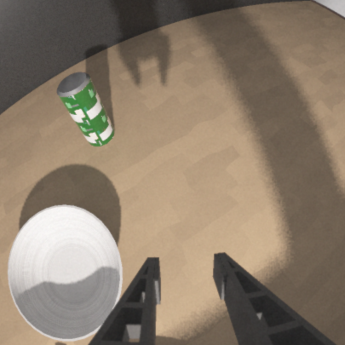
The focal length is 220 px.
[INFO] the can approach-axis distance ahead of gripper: 0.20 m
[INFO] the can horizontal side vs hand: Left
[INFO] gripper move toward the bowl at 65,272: Left 0.16 m, then down 0.11 m, then forward 0.14 m
